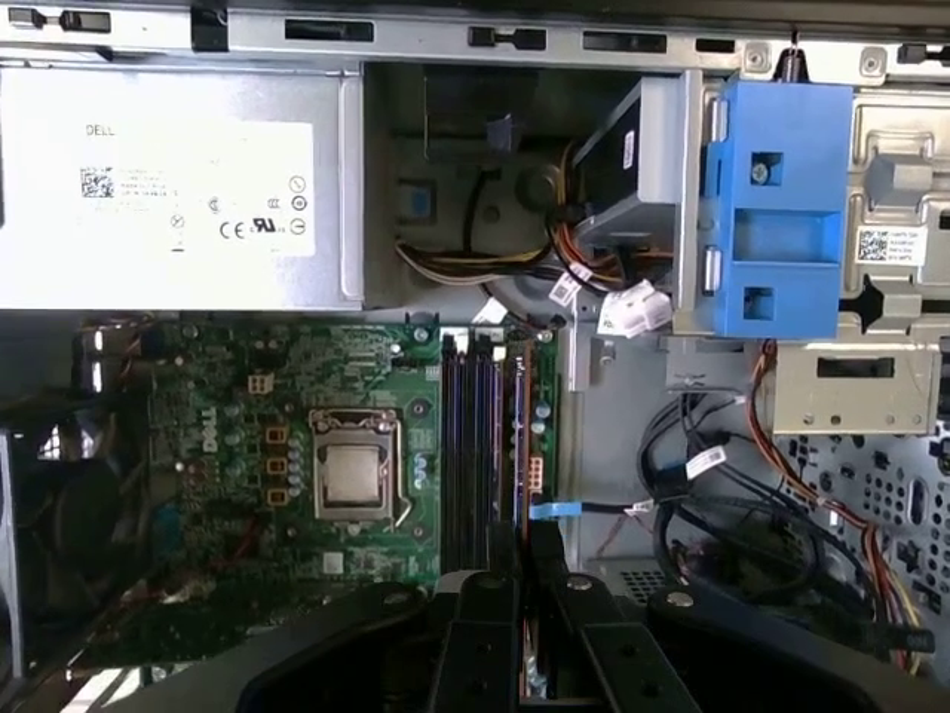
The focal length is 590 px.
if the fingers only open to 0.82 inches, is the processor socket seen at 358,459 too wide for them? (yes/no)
yes
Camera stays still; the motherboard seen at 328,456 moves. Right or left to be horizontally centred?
right
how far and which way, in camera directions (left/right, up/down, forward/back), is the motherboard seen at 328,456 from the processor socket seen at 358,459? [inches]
left 0.7 inches, up 0.1 inches, back 0.1 inches
